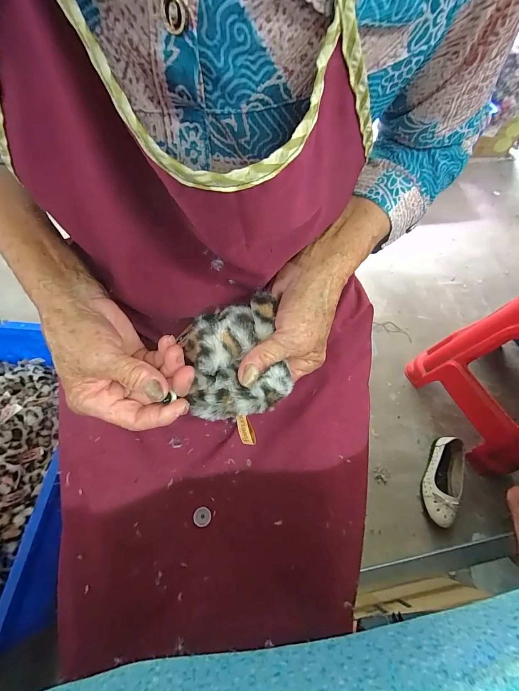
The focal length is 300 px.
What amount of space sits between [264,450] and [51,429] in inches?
24.37

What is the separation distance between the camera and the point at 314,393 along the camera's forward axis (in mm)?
307

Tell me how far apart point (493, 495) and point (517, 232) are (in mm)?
1088

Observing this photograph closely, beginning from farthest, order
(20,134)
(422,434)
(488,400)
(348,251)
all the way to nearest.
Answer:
(422,434) > (488,400) > (348,251) > (20,134)

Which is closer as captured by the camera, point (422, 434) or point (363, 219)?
point (363, 219)

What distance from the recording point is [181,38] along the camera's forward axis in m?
0.126

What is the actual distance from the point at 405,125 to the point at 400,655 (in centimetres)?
33.6

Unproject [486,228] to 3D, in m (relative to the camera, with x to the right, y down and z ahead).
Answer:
(0.963, -0.498, 1.267)

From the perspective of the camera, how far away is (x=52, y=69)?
0.419ft

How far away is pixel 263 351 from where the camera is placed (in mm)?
235

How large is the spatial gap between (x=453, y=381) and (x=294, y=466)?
2.463 ft

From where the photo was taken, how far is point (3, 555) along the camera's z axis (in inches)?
23.04

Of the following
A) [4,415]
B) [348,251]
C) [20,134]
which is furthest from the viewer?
[4,415]

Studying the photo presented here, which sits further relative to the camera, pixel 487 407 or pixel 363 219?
pixel 487 407

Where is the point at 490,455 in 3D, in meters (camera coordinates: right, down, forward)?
(0.641, 0.304, 0.827)

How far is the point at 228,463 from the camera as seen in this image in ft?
1.002

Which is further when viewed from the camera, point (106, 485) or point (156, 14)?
point (106, 485)

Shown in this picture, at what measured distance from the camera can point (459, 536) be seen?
2.624 ft

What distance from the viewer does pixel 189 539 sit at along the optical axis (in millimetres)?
284

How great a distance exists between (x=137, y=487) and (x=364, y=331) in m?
0.286

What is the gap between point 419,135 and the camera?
24.0 cm

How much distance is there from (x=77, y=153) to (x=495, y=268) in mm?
1440

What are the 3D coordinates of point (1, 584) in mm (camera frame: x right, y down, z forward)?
(-507, 471, 587)
